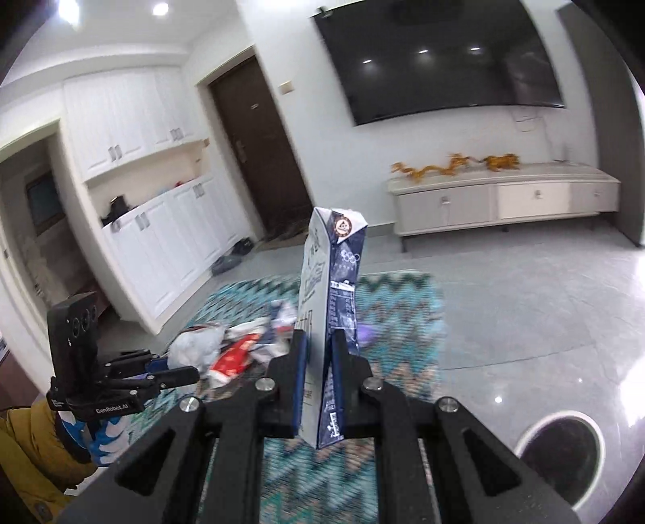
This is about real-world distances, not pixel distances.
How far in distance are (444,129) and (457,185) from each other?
1.333 ft

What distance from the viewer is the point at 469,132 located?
1.144 m

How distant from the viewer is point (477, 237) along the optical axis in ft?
4.342

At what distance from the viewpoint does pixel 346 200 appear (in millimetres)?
1709

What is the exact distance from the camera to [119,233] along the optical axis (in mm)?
1373

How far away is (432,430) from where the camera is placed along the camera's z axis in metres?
0.061

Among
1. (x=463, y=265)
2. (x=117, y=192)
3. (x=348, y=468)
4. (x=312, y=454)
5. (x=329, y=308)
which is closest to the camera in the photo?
(x=329, y=308)

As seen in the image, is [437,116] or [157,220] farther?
[157,220]

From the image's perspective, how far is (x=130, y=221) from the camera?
1461mm

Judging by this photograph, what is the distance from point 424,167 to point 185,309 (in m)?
2.072

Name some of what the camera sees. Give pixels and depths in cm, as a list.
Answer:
- dark brown door [258, 153]: 234.0 cm
- glossy pale grey tiled floor [524, 306]: 77.3 cm

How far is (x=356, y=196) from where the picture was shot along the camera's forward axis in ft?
5.459

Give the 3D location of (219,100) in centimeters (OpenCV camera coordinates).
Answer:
(-109.3, -188.0, 208.4)

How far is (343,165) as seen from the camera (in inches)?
61.53

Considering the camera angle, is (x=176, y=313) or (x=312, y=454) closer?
(x=312, y=454)

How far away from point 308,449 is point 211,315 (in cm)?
45.2

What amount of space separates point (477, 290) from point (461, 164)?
2.565 ft

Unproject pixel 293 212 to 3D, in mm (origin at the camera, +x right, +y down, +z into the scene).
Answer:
(-272, -626, 2579)
